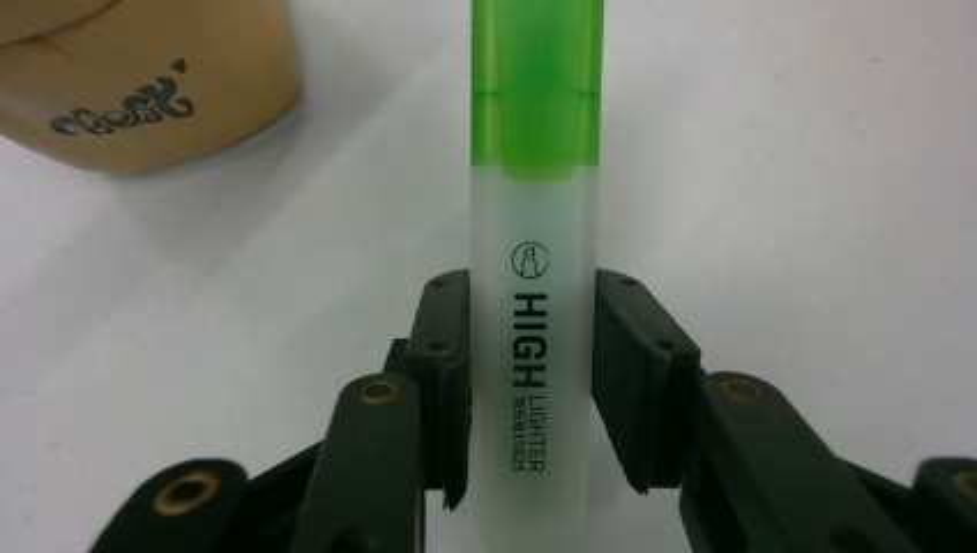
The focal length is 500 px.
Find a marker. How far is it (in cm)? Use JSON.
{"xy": [538, 38], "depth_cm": 7.6}
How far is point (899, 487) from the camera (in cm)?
6.3
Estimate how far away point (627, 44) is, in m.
0.151
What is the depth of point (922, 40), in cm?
14.3
